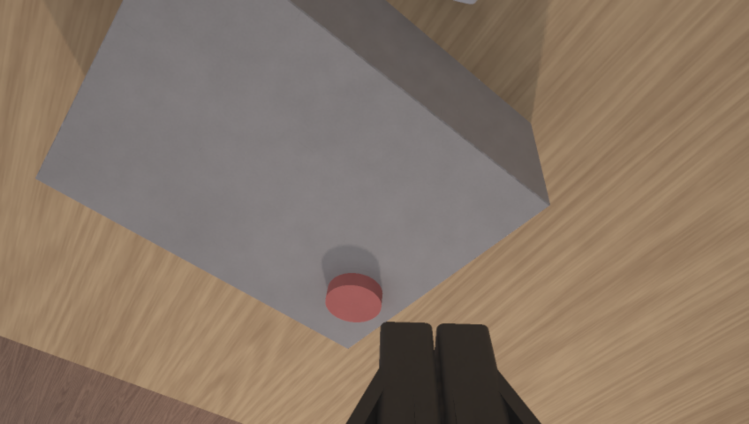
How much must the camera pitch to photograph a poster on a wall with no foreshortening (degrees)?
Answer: About 49°.
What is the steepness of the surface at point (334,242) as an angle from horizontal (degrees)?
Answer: About 0°.
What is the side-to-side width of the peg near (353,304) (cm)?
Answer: About 3 centimeters.
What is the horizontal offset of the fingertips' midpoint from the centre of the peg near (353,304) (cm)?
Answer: About 13 centimeters.
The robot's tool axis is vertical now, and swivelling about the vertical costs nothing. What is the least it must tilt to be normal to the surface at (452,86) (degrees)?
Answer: About 90°.
